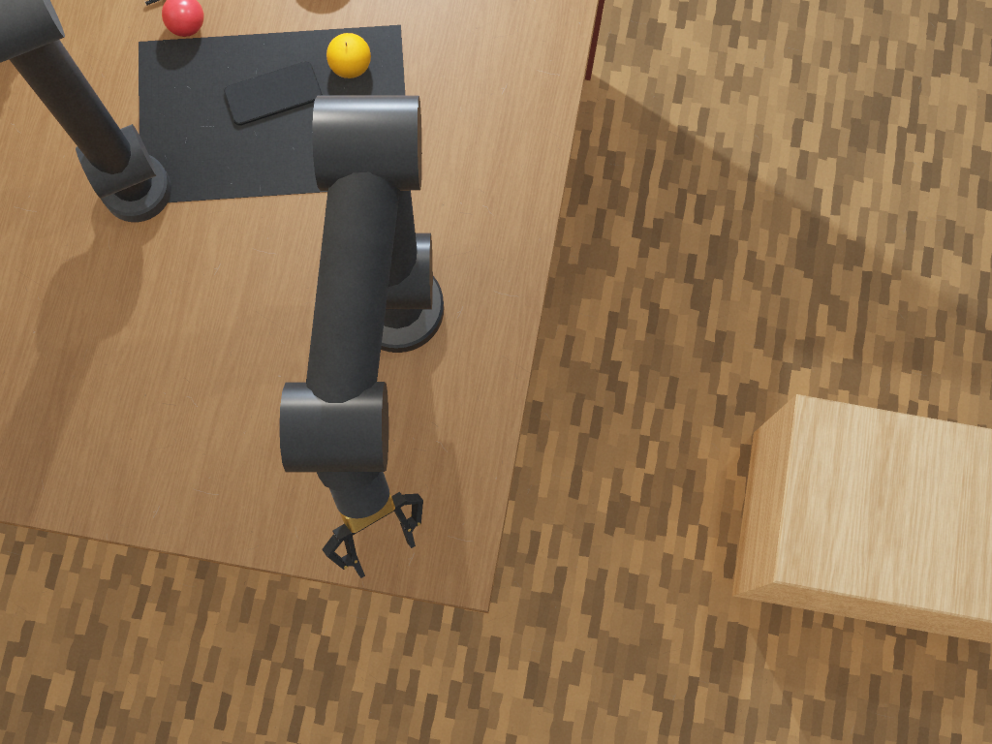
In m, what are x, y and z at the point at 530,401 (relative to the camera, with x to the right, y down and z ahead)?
(0.078, 0.067, 2.741)

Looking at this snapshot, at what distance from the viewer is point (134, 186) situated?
1842 millimetres

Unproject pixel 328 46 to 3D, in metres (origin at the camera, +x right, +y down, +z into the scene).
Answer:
(-0.267, -0.520, 1.935)

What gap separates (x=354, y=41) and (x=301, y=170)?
0.222 metres

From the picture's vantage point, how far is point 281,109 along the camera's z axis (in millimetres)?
1954

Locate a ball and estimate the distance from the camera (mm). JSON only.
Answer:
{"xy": [182, 16], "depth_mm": 1934}

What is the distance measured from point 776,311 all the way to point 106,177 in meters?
1.597

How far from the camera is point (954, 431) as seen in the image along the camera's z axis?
2334mm

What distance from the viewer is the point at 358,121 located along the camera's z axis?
53.29 inches

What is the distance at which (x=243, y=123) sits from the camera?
1.950m

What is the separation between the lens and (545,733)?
2.565m

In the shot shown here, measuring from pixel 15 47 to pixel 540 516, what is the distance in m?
1.603

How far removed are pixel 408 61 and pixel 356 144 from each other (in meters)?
0.684

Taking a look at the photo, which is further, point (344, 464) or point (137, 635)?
point (137, 635)

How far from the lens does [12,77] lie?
1.973m

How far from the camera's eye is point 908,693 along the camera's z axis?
8.506ft

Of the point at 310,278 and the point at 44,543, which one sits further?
the point at 44,543

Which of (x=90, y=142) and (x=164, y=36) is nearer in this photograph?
(x=90, y=142)
